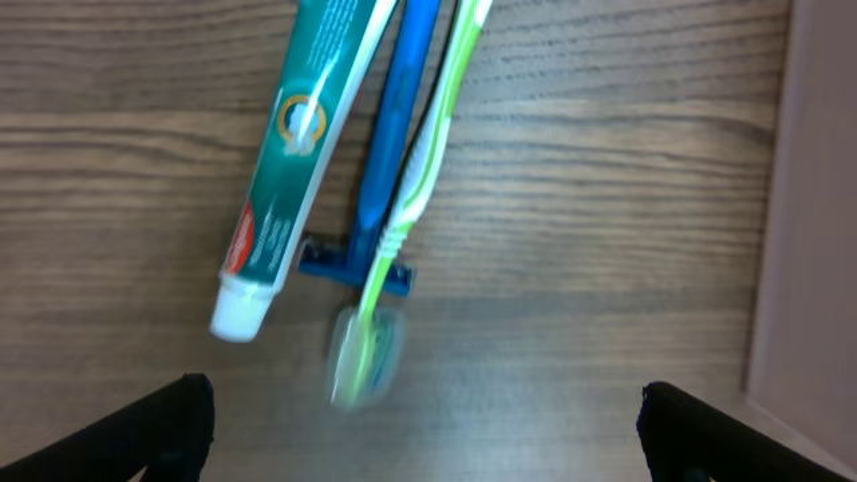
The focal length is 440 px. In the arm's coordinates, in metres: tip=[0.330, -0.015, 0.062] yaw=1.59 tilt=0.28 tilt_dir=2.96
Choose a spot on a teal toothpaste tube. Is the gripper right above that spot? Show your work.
Teal toothpaste tube: pixel (340, 26)
Spot straight below the gripper: (417, 295)
Error right in the image ≈ -0.024 m
Error up in the image ≈ 0.091 m
Image right, in the arm's axes = (cos(yaw), sin(yaw)) = (cos(1.59), sin(1.59)) = (-0.019, 1.000)
Image up, in the arm's axes = (-sin(yaw), cos(yaw)) = (-1.000, -0.019)
Move = error right × image right + error up × image up = -0.024 × (-0.019, 1.000) + 0.091 × (-1.000, -0.019) = (-0.091, -0.026) m
Target = tip + move = (0.330, -0.015) + (-0.091, -0.026) = (0.239, -0.041) m
Distance to move = √((-0.091)² + (-0.026)²) = 0.095 m
Lined up (within 0.02 m)? 0.095 ≥ 0.02, so no
